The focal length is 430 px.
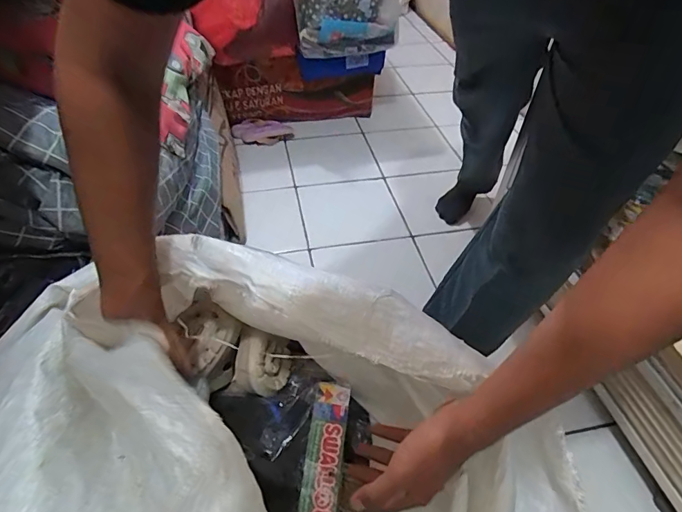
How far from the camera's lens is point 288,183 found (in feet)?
4.849

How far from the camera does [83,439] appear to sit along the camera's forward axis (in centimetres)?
42.7

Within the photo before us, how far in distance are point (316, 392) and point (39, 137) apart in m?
0.552

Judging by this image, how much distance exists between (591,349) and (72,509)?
0.441m

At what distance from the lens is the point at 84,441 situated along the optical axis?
16.77 inches

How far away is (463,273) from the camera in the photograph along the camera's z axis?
0.726 m

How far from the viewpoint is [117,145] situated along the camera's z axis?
1.254 ft

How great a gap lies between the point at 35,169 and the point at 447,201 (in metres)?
1.044

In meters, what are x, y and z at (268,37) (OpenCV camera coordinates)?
(-0.247, -0.739, 1.458)

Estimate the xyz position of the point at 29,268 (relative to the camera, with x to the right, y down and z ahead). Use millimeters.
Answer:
(-486, 19, 672)

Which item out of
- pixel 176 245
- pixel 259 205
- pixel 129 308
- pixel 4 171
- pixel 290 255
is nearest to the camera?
pixel 129 308

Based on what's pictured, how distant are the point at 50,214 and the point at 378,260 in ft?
2.692

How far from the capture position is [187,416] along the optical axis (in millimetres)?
325

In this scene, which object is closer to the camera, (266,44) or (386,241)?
(386,241)

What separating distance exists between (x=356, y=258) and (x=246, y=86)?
831 millimetres

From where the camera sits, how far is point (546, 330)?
35.4 cm

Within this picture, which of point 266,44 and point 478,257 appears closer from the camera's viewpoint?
point 478,257

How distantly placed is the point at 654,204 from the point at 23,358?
1.975 feet

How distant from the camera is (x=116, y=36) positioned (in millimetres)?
347

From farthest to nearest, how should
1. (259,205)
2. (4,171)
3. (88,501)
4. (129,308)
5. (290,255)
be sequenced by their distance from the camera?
1. (259,205)
2. (290,255)
3. (4,171)
4. (129,308)
5. (88,501)

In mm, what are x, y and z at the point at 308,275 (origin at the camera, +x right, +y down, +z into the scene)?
(-36, 22, 470)

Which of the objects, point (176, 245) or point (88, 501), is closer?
point (88, 501)

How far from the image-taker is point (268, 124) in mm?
1663
